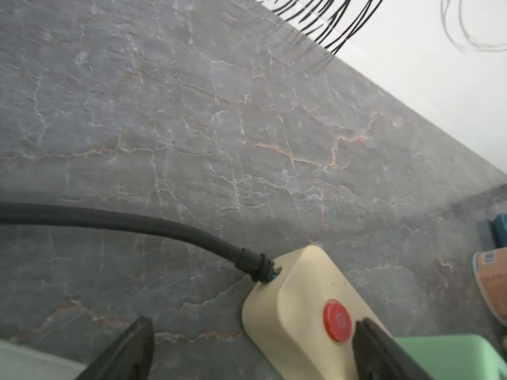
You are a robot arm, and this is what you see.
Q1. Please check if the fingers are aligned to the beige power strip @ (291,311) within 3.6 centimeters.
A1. Yes

